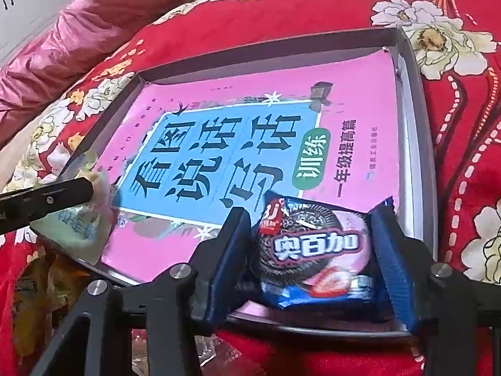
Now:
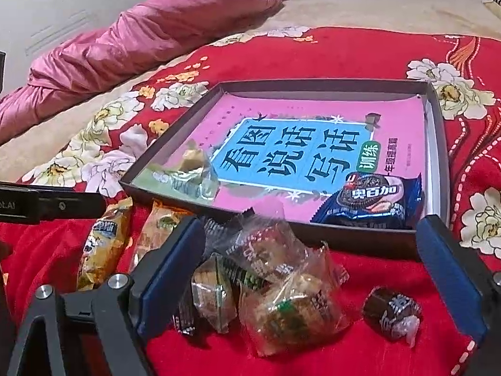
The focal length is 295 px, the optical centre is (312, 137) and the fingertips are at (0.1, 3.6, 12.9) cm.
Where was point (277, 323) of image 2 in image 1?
out of view
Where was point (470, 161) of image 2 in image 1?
[472, 156]
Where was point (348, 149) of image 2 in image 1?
[282, 147]
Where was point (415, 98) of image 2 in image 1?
[381, 52]
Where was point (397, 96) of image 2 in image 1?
[356, 52]
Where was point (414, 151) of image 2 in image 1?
[382, 141]
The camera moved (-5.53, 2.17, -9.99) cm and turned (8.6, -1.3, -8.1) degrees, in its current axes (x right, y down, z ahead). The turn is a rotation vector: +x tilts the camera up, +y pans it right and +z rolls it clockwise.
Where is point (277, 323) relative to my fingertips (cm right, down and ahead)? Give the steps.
In image 1: out of view, so can't triangulate
Depth ≈ 13.8 cm
Right of the camera ≈ -1.9 cm
Down from the camera ≈ 10.2 cm
Offset = (right, down, depth) - fingertips = (-1.9, 10.2, 13.8) - (0.1, 3.6, 12.9) = (-2.0, 6.6, 0.9) cm
Would the fingertips close on that exact spot? no
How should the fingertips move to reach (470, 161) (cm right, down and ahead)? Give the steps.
In image 1: (472, 156)
Lens distortion: large, but it has little effect on this depth
Corrected for the turn = (472, 156) rotated by (-8.6, 1.3, 8.1) degrees = (478, 226)
Disparity in y = 226 - 161 = 65 px
Pixels from centre = 226 - 137 = 89 px
Depth = (focal length · move down - pixels from centre · move ahead) / disparity = (295 · 2.17 - 89 · (-9.99)) / 65 = (640.15 - (-889.11)) / 65 = 1529.26 / 65 = 23.5 cm
Right of the camera ≈ 14.0 cm
Down from the camera ≈ 2.1 cm
Offset = (right, down, depth) - fingertips = (14.0, 2.1, 23.5) - (0.1, 3.6, 12.9) = (13.9, -1.5, 10.6) cm
Would the fingertips close on that exact spot? no
